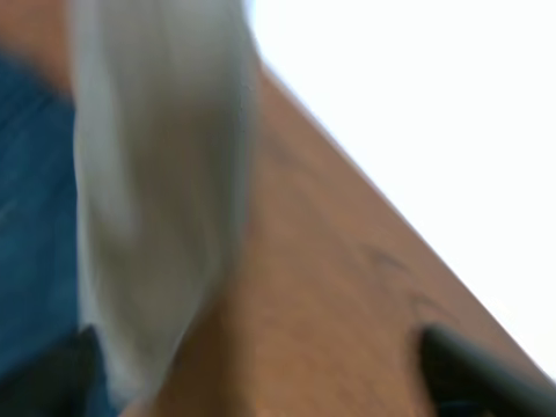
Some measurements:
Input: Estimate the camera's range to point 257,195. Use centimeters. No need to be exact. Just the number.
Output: 45
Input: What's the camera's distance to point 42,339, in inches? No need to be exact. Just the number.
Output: 11
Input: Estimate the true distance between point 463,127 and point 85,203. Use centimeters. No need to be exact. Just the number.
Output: 41
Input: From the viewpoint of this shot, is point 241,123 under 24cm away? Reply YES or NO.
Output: NO
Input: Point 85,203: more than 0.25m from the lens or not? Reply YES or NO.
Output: YES
